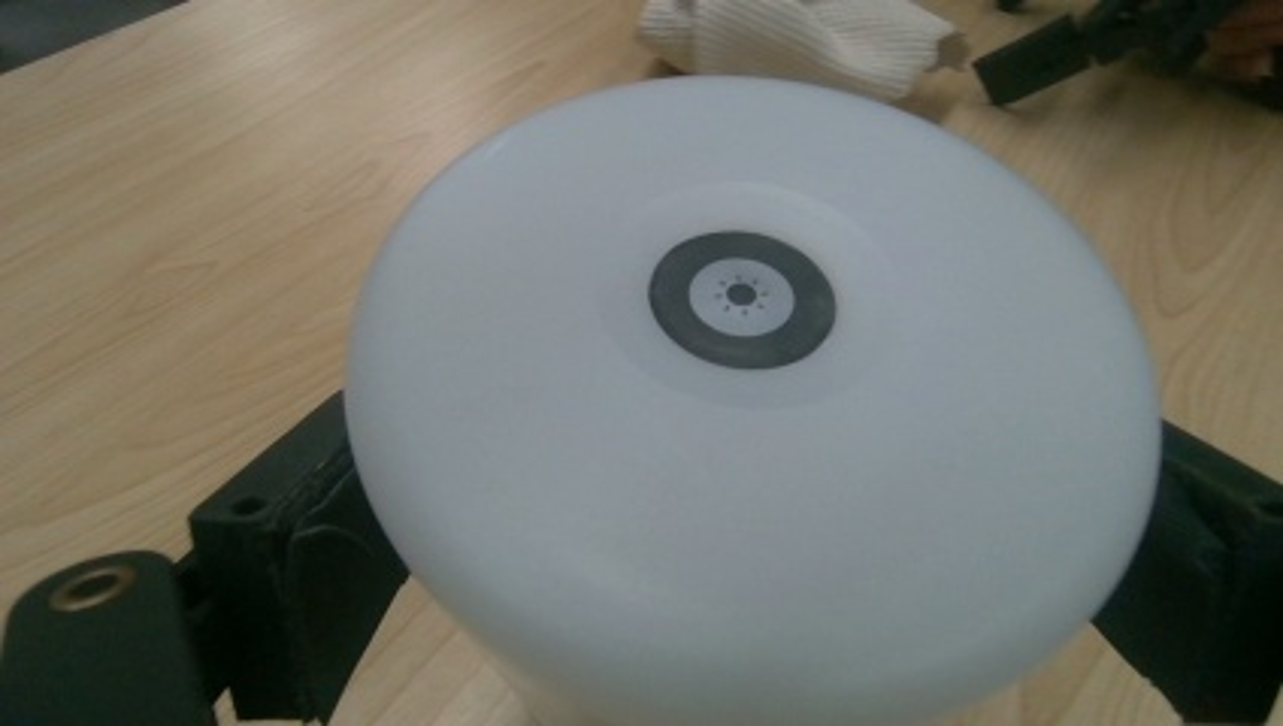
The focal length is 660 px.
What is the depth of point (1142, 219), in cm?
25.4
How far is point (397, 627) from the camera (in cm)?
16.1
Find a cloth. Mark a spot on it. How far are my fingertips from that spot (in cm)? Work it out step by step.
Where the fingertips would meet: pixel (701, 400), depth ≈ 11.2 cm
Cloth: pixel (857, 46), depth ≈ 25.6 cm
Forward = object depth − fingertip depth = 25.6 − 11.2 = 14.4 cm
Right of the fingertips ≈ 7.6 cm
Down from the fingertips ≈ -13.1 cm
Total distance = √(forward² + right² + down²) = √(14.4² + 7.6² + (-13.1)²) = 20.9 cm
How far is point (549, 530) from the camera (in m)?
0.052
